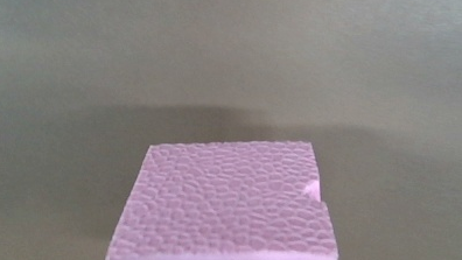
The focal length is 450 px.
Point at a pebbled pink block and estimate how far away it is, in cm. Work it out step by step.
Location: (221, 257)
Edge pixels: (106, 255), (337, 252)
Span in pixels = sqrt((337 - 106)^2 + (255 - 252)^2) = 231 px
Physical span ≈ 5.9 cm
Depth = focal length * physical span / span in pixels = 450 * 5.9 / 231 = 11.5 cm
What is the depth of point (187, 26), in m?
0.21
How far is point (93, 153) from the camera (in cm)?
22.9
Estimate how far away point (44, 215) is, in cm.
23.5
